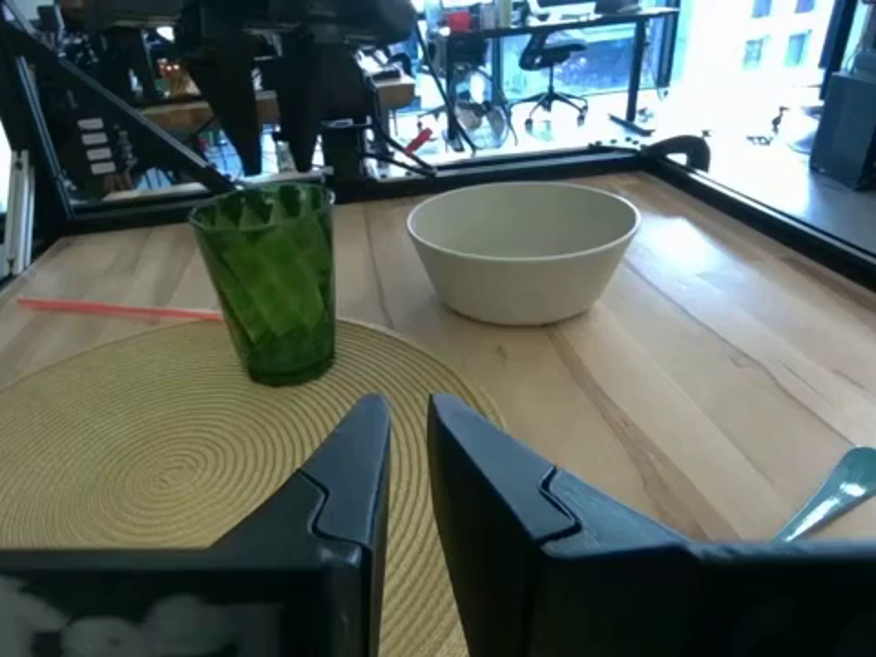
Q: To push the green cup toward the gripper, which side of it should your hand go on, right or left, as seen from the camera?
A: left
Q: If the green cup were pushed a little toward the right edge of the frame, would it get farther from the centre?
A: no
